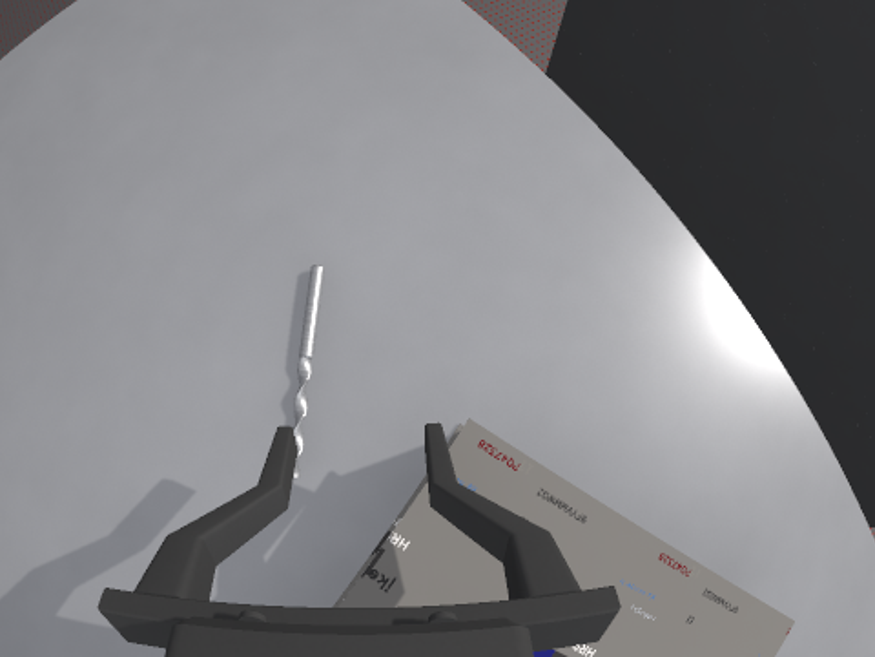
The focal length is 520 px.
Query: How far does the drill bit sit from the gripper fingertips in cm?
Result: 4.5cm.
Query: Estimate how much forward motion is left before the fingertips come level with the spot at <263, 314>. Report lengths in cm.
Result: 5.7cm.
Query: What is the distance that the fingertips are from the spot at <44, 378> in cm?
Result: 14.2cm.
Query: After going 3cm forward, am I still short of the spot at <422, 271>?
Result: Yep.
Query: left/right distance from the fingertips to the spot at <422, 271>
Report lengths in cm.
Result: Right by 2.0cm.
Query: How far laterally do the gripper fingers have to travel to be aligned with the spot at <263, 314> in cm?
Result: Left by 3.7cm.
